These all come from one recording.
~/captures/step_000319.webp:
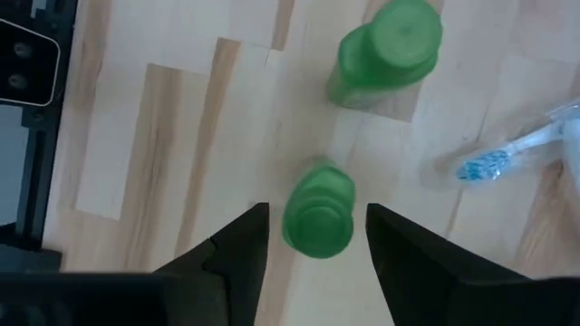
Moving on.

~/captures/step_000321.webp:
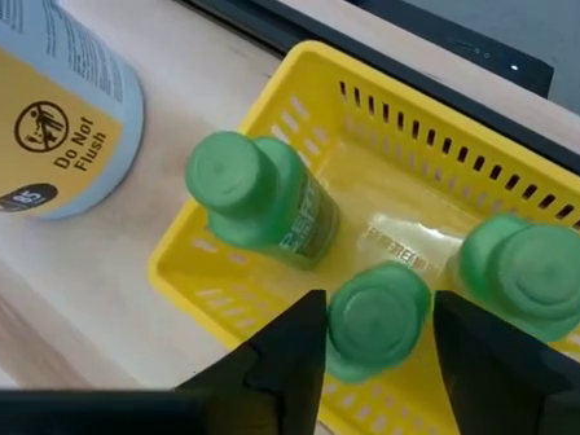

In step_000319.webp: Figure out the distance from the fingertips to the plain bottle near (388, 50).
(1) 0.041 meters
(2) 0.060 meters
(2) 0.060 meters

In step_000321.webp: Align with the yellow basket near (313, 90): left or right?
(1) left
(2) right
(1) left

